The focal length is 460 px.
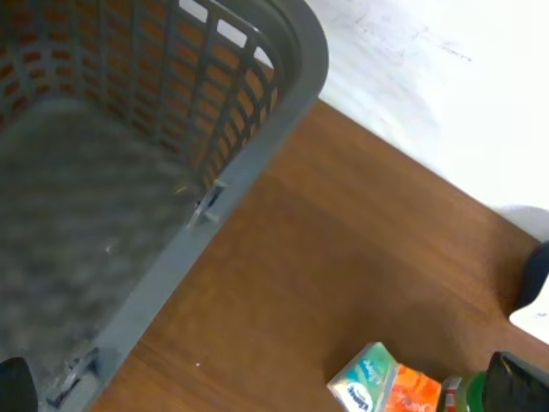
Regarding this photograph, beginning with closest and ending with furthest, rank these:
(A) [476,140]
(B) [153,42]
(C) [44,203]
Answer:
(B) [153,42] → (C) [44,203] → (A) [476,140]

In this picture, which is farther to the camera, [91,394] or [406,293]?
[406,293]

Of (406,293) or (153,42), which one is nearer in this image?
(153,42)

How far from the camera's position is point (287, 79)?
0.304 metres

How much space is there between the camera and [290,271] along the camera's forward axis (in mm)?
534

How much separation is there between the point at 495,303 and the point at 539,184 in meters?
0.161

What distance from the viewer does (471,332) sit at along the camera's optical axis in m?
0.563

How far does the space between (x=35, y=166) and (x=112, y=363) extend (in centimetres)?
34.6

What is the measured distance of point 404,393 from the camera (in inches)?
17.91

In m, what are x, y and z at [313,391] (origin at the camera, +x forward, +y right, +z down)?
(0.485, 0.041, 0.200)

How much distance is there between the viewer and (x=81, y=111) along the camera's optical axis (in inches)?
20.02

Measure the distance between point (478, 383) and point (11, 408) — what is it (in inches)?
18.36

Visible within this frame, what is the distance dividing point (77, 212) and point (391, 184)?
397mm

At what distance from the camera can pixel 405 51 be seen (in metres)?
0.532

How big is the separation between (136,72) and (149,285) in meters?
0.282

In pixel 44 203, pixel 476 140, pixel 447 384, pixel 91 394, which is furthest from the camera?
pixel 476 140

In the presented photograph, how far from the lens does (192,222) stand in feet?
0.762

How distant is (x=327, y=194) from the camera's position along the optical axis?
23.24 inches

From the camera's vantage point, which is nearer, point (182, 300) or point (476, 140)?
point (182, 300)

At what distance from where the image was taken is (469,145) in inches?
23.10

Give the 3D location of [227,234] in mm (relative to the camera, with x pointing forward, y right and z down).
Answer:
(532, -55, 34)

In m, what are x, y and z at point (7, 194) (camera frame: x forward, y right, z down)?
(0.453, -0.271, -0.012)

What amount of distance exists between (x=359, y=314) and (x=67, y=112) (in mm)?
405
